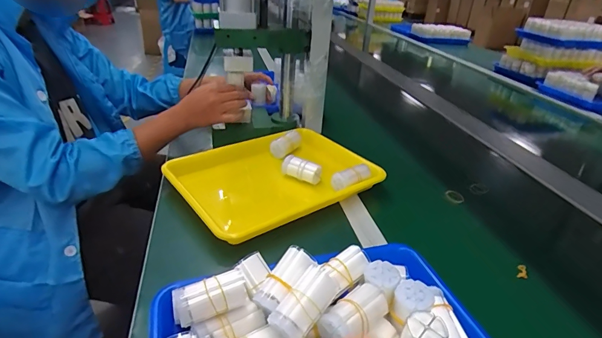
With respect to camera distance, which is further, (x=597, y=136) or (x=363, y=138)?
(x=363, y=138)

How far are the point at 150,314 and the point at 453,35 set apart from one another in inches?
95.42

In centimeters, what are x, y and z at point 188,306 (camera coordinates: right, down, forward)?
(-10.9, 13.4, 36.1)

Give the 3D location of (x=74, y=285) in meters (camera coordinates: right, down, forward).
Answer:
(-0.459, 0.235, 0.754)

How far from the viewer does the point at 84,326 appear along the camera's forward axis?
797 mm

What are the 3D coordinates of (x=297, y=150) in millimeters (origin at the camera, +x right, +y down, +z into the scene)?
(-8, -39, 798)

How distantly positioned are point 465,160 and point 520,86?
2.302ft

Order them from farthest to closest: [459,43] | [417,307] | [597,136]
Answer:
1. [459,43]
2. [597,136]
3. [417,307]

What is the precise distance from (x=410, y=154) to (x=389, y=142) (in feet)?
0.461

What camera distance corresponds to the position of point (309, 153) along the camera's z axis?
2.688 feet

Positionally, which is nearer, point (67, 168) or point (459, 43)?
point (67, 168)

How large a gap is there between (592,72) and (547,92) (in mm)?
177

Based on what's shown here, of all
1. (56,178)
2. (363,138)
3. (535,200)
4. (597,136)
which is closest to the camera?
(56,178)

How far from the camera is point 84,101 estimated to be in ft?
3.063

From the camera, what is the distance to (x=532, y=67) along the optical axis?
148.7 cm

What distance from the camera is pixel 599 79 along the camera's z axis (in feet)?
4.534

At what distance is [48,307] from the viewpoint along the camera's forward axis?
76.6 centimetres

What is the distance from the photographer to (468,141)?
209.8 cm

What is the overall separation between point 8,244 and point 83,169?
24.2 centimetres

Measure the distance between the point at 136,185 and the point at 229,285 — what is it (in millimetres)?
586

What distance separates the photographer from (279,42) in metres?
0.757

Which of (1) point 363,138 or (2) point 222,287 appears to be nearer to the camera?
(2) point 222,287

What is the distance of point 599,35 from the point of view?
1.423 m
